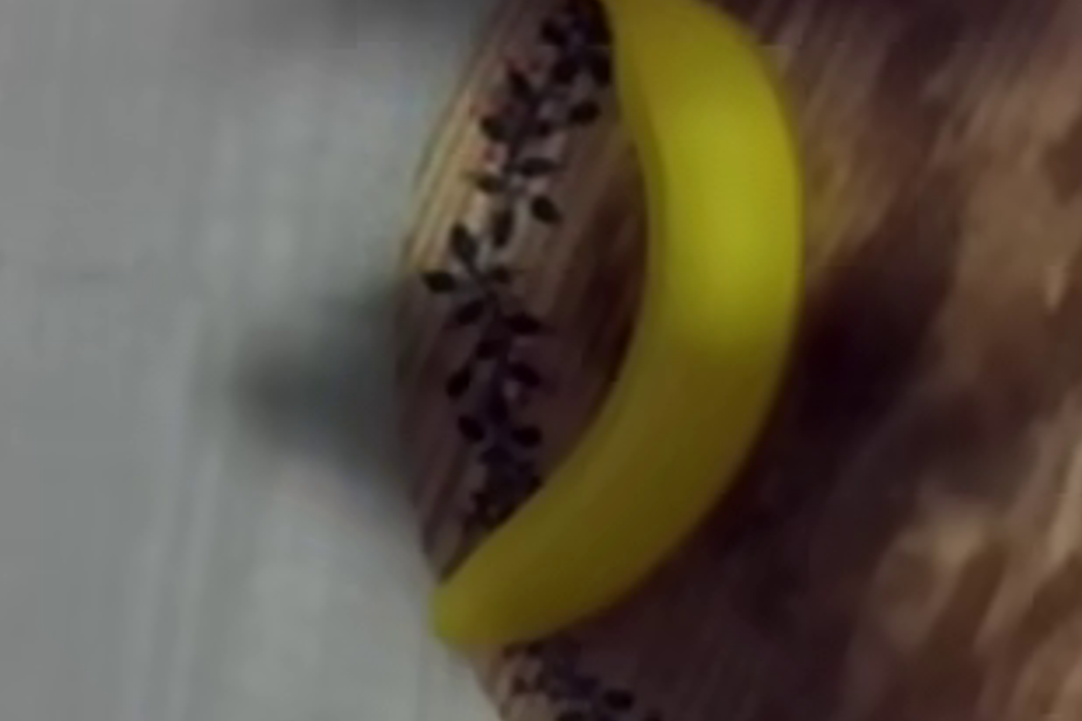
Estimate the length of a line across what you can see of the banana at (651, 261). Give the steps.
Physical span ≈ 12.7 cm
Edges: (587, 615), (698, 2)
Apparent span = sqrt((698 - 587)^2 + (615 - 2)^2) = 623 px
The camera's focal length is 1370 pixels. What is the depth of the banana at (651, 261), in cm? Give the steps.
Depth = focal length * physical span / apparent span = 1370 * 12.7 / 623 = 27.9 cm
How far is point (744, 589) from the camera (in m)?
0.304
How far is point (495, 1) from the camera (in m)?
0.295
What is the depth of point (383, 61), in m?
0.303
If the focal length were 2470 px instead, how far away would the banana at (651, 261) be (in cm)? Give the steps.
Depth = focal length * physical span / apparent span = 2470 * 12.7 / 623 = 50.4 cm
